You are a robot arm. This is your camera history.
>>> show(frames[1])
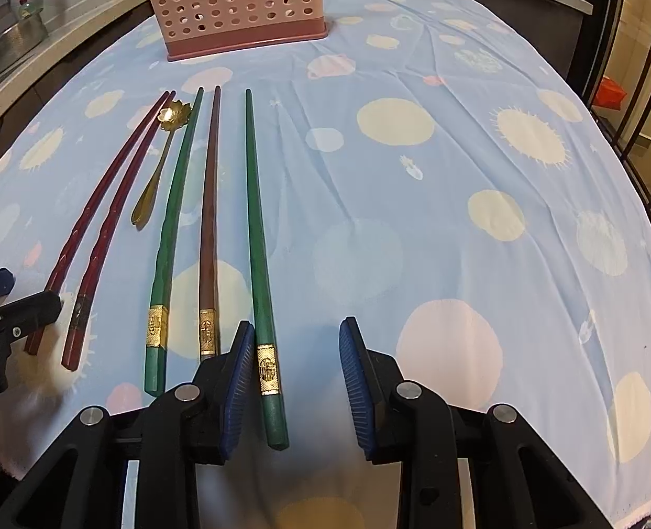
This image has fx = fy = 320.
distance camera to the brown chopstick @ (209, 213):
15.9 centimeters
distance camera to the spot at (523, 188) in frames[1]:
16.2 centimeters
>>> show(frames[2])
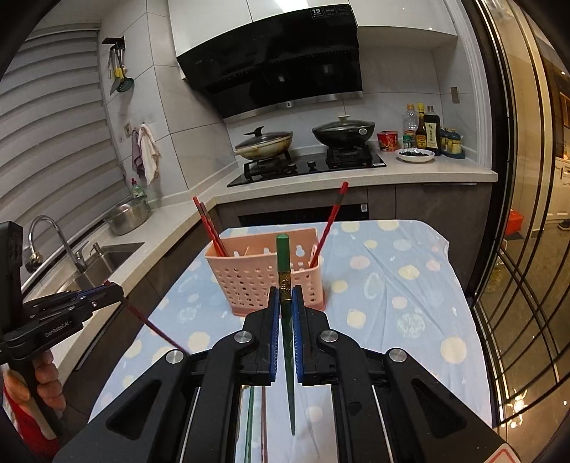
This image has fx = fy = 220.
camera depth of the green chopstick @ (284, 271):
11.4 centimeters
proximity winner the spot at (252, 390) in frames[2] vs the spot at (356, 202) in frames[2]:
The spot at (252, 390) in frames[2]
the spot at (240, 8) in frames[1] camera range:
24.1 centimeters
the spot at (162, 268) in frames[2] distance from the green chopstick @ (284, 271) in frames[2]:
70.6 centimeters
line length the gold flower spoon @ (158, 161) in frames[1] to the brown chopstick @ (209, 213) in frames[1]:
7.1 centimeters
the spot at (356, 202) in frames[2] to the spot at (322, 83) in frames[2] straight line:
73.0 centimeters
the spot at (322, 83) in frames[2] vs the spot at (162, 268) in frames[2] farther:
The spot at (322, 83) in frames[2]
